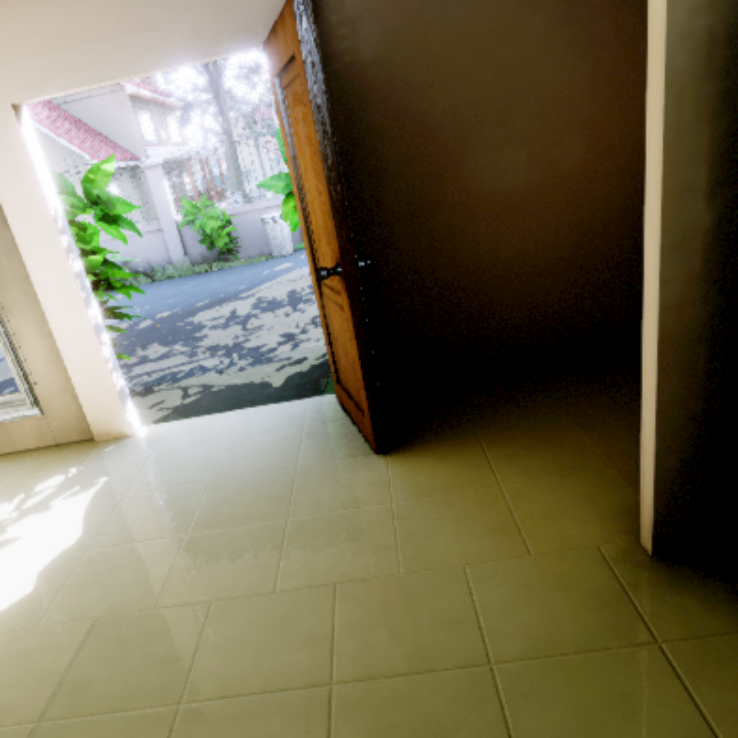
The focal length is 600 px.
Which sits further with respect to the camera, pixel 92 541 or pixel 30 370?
pixel 30 370

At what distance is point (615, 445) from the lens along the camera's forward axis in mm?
2912

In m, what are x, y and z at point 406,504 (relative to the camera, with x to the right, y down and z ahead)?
(0.17, 0.64, 2.72)

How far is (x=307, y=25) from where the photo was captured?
261 cm

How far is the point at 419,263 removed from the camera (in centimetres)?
389

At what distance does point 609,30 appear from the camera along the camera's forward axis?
11.6 feet

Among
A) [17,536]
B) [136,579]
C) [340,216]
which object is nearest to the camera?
[136,579]

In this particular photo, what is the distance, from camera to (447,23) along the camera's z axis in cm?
349

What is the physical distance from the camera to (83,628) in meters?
2.24

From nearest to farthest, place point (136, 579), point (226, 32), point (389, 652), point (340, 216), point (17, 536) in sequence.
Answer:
point (389, 652) → point (136, 579) → point (340, 216) → point (17, 536) → point (226, 32)

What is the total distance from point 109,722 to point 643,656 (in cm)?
167

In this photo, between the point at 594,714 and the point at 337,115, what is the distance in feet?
10.6

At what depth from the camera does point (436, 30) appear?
3.50m

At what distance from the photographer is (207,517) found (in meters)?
2.91

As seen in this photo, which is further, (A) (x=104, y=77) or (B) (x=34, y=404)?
(B) (x=34, y=404)

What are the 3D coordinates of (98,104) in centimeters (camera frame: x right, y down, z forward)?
(-1284, -1229, 2936)

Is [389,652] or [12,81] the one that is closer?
[389,652]

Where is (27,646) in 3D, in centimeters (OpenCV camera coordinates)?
(-134, 110, 219)

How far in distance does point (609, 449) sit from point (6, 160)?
3711 millimetres

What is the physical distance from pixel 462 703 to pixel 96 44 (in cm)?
369

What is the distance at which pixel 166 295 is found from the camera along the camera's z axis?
1214 centimetres

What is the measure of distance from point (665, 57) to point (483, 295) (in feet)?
7.70

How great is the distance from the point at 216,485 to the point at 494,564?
5.40 feet
